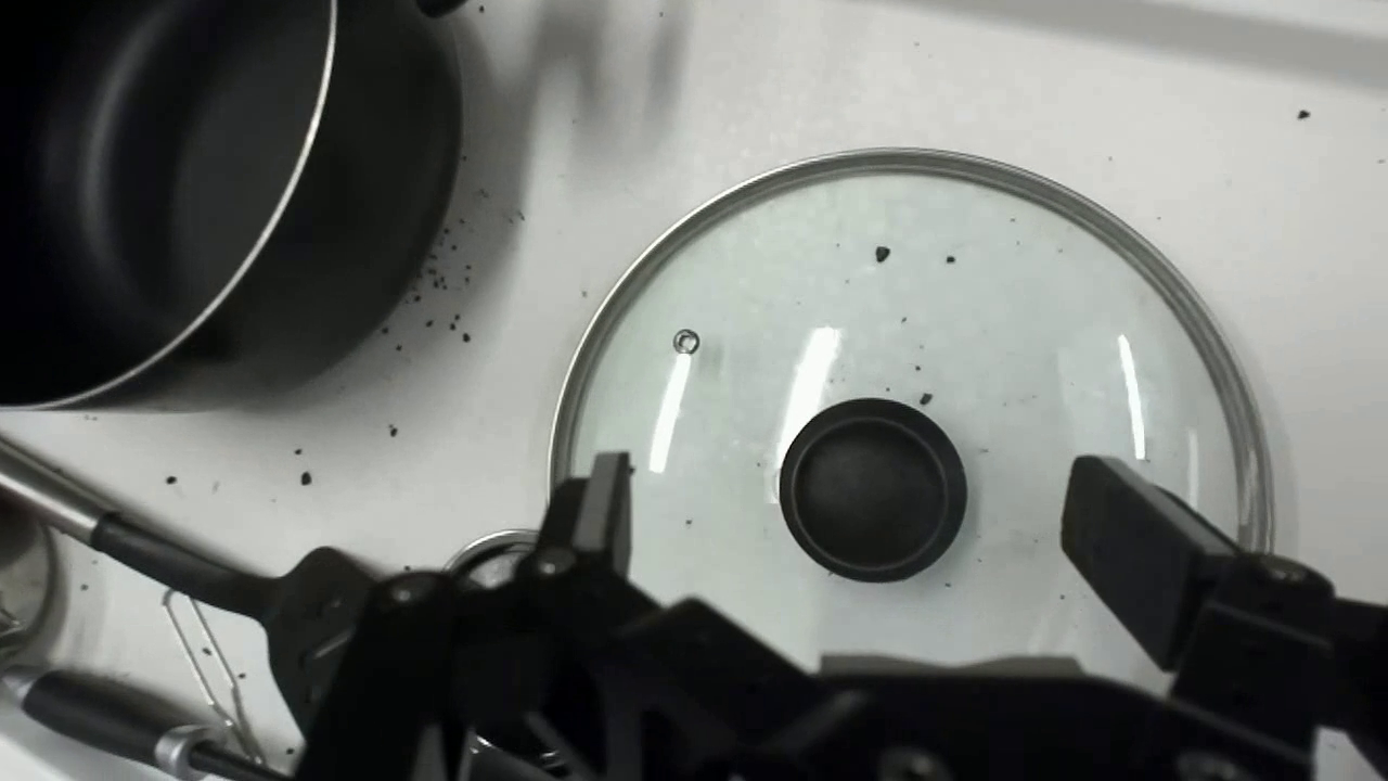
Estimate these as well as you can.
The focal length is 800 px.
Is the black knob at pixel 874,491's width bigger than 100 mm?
no
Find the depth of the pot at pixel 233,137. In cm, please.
38.6
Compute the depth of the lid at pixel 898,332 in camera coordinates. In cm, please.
29.4
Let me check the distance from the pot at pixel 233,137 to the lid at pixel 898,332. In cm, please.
32.9
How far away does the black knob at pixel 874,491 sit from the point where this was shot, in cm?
24.0
